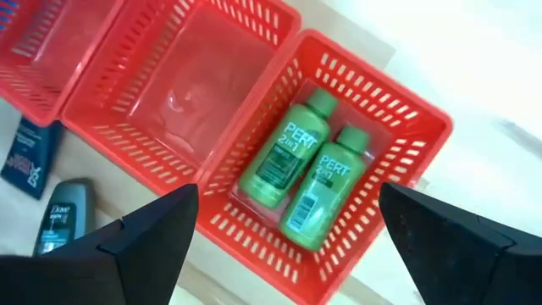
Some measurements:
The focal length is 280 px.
**Question:** From the camera's perspective, should a hand pushing the blue tube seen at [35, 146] sideways toward the gripper start on its right or left side?
**Answer:** left

**Question:** Using column numbers that increase to the right, is the column of the blue tube the smaller number compared with the green Pert bottle seen at [269, 176]?
**Answer:** yes

